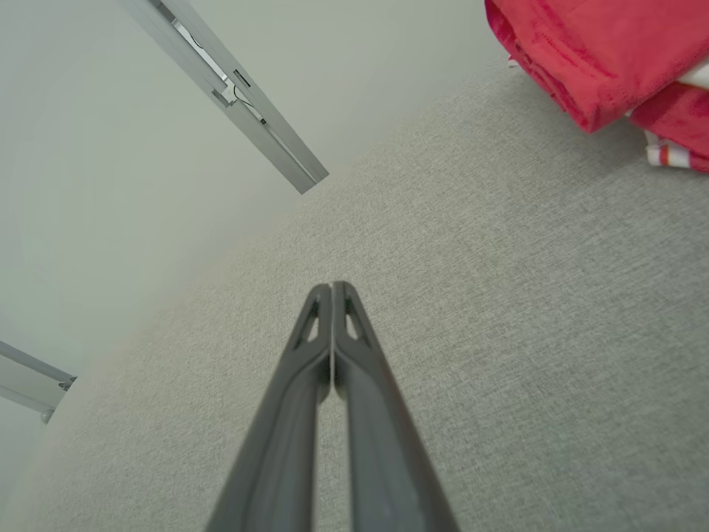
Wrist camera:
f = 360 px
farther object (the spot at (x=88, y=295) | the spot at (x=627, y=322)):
The spot at (x=88, y=295).
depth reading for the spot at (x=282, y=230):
0.389 m.
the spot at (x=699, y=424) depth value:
0.126 m.
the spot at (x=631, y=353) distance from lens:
0.147 m.
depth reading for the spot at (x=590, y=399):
0.146 m.
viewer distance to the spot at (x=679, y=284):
0.151 m.
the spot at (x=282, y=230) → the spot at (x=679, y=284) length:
0.318 m.
